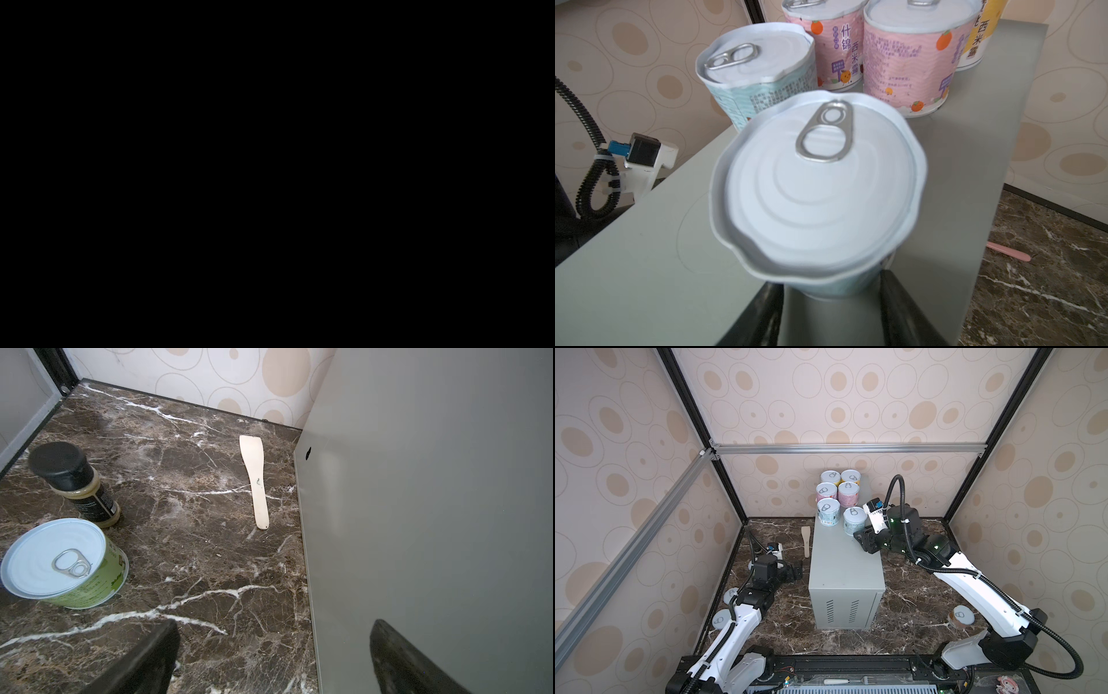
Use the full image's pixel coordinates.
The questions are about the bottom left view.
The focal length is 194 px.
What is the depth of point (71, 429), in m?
0.323
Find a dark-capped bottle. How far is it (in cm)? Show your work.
Position in the image: (75, 482)
Edge pixels: (64, 497), (91, 466)
Size in pixels = sqrt((91 - 64)**2 + (497 - 466)**2) = 41 px
Physical size ~ 4.1 cm
Depth = focal length * physical size / size in pixels = 194 * 4.1 / 41 = 19.4 cm
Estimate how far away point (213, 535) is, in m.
0.299
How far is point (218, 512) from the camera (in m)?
0.321
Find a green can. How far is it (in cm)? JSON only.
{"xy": [60, 560], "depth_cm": 18.6}
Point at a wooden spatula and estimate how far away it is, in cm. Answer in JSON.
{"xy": [257, 482], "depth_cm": 36.8}
